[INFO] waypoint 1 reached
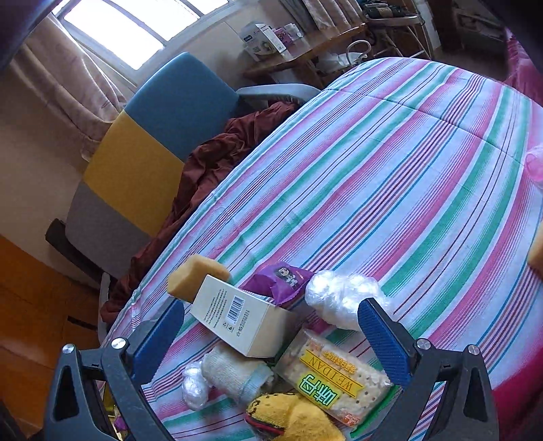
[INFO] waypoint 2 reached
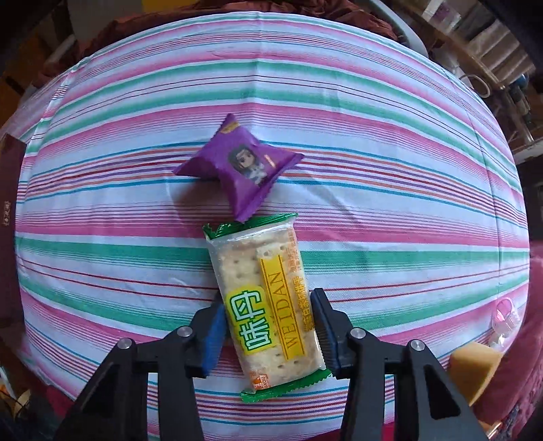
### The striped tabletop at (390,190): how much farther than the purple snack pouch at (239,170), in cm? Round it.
3 centimeters

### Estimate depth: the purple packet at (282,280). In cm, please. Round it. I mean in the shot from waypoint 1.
18 centimeters

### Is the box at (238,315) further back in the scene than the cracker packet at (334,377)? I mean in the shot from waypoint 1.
Yes

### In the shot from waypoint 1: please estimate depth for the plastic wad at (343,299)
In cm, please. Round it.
14 centimeters

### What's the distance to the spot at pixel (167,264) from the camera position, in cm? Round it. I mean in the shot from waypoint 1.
39 centimeters

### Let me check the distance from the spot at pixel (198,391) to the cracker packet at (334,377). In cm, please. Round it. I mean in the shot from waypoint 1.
16 centimeters

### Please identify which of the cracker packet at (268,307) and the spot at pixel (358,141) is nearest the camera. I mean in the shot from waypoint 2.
The cracker packet at (268,307)

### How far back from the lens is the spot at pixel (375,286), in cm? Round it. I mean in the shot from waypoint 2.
13 centimeters

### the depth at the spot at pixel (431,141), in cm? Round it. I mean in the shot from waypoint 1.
18 centimeters

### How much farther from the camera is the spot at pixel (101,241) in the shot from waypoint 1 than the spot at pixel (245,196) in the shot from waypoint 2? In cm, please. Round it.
71 centimeters

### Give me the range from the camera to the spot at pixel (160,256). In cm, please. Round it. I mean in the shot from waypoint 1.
43 centimeters

